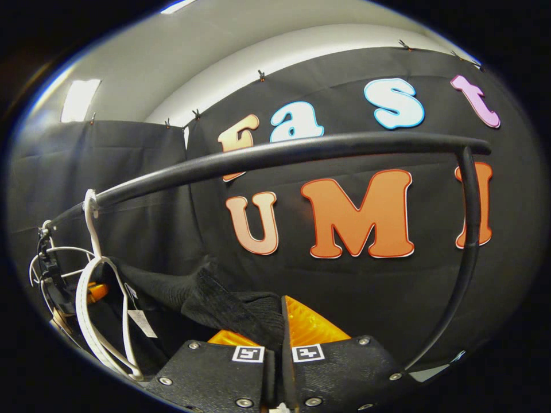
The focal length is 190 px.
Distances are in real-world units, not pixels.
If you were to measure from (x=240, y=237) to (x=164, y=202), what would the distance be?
58.0 centimetres

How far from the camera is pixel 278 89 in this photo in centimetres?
72.1

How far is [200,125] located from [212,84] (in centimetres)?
45.0

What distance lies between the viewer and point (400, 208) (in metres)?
0.48

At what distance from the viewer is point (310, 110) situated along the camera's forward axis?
63.9 centimetres

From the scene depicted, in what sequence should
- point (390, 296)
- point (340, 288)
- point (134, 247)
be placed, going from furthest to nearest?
1. point (134, 247)
2. point (340, 288)
3. point (390, 296)

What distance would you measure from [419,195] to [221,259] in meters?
1.01

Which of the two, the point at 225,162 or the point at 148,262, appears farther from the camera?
the point at 148,262

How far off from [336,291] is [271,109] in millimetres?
927

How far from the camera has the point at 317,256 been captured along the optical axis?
0.64 m

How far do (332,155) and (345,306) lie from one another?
71.8 cm

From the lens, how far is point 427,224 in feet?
1.40

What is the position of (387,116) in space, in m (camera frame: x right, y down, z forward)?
(0.386, -0.355, 0.475)

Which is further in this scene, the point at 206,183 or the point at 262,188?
the point at 206,183

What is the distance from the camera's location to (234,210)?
880 millimetres

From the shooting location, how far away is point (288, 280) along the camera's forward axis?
72.6cm

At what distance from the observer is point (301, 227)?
2.242 feet

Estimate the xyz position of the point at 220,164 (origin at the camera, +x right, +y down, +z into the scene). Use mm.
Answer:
(-38, -33, 118)

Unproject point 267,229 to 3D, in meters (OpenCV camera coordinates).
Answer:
(-0.035, 0.109, 0.770)

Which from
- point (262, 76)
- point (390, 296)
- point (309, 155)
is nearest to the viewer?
point (309, 155)

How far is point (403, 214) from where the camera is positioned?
472mm

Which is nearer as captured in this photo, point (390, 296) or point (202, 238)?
point (390, 296)

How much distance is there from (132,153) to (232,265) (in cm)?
104.5
